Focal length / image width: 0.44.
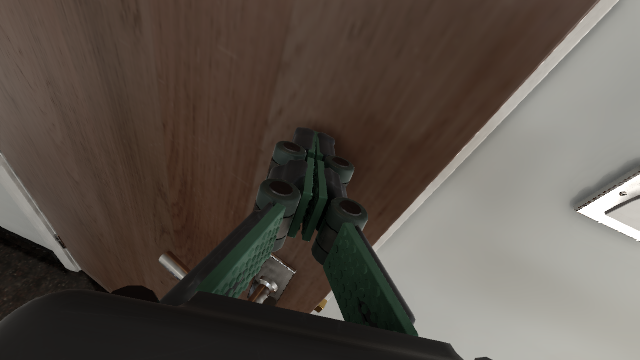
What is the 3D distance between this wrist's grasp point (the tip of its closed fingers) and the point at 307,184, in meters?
0.051

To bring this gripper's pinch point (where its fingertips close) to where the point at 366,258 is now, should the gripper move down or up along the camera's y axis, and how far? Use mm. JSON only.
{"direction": "down", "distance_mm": 36}

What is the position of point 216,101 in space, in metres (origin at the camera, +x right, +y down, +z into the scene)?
(-0.080, -0.061, 0.227)

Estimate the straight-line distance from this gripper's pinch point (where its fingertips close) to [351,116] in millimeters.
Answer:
37

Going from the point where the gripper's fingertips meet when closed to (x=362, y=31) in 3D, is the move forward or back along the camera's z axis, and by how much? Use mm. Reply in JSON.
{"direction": "back", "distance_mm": 24}

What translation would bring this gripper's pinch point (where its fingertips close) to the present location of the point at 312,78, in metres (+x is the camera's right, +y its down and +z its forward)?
(0.002, -0.049, 0.004)

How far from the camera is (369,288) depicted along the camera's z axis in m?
0.089

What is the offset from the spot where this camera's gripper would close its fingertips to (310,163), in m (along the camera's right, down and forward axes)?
(0.002, 0.003, -0.031)

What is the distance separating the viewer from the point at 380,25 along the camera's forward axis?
0.140m

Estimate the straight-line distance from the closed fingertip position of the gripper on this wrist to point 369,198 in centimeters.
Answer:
5.9

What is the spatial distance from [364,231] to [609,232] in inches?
12.91

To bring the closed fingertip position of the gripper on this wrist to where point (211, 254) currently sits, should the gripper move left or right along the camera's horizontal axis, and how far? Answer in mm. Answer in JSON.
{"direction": "left", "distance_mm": 25}

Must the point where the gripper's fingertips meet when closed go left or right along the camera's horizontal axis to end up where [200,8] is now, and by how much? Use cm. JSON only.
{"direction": "left", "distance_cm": 6.9}

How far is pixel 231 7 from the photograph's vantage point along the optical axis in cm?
17.4

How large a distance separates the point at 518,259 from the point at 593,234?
9.3cm

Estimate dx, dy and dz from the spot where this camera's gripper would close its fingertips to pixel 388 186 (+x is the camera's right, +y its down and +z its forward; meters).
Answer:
(0.051, 0.016, 0.022)

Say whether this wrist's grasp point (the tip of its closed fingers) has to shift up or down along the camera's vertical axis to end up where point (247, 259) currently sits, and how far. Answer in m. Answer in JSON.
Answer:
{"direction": "down", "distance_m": 0.034}

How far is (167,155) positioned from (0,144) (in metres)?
0.654

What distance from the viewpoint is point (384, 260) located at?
51.6 centimetres

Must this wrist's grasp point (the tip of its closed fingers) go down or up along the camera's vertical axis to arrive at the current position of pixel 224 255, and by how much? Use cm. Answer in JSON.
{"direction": "down", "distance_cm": 3.1}
